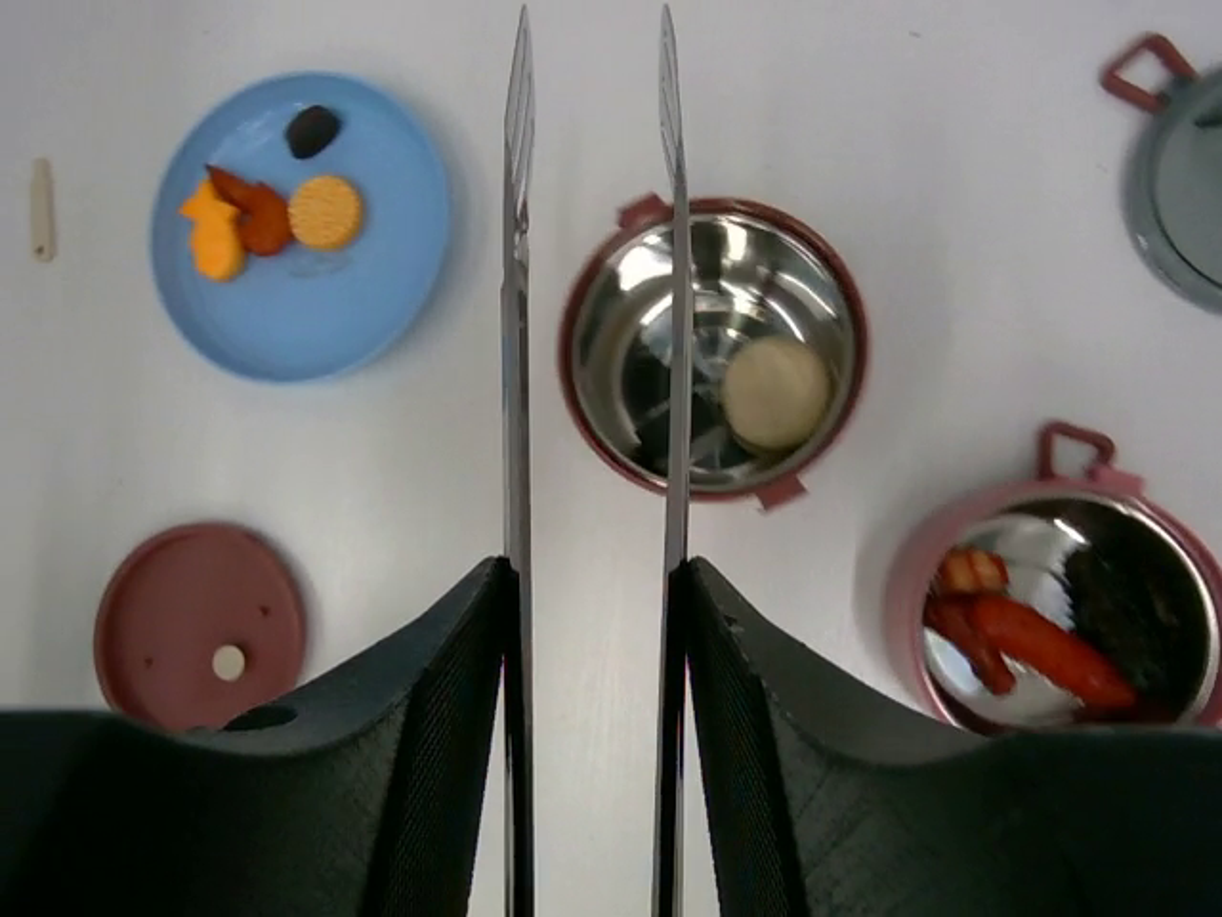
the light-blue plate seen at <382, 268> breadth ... 7.7 inches
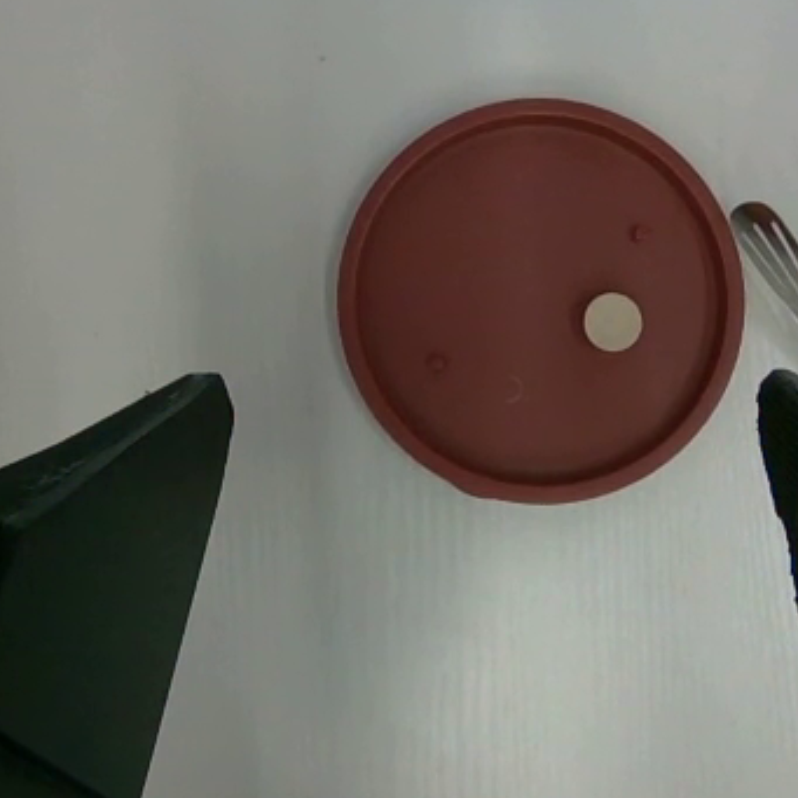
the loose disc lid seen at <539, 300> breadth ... 5.6 inches
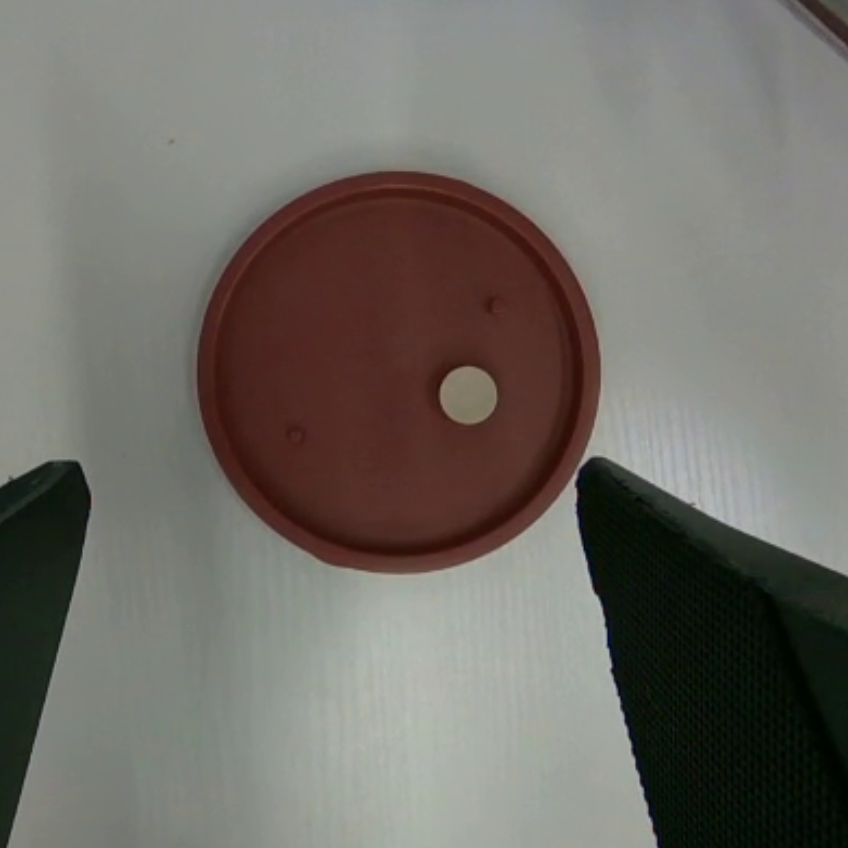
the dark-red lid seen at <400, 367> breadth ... 5.7 inches
